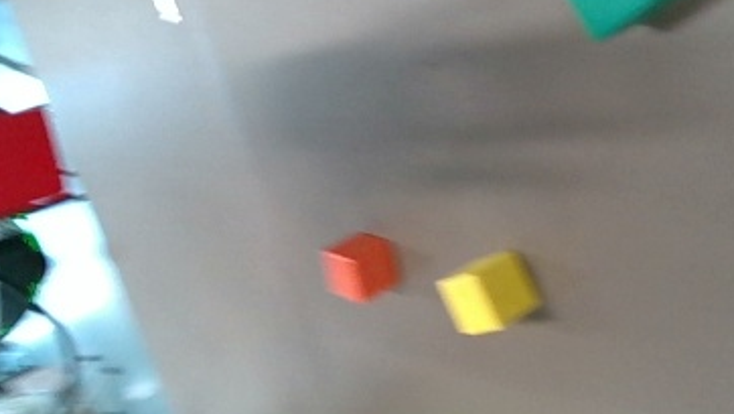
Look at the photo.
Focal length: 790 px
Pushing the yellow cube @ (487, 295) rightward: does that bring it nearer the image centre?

no

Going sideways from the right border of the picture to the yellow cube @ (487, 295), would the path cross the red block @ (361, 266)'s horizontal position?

no

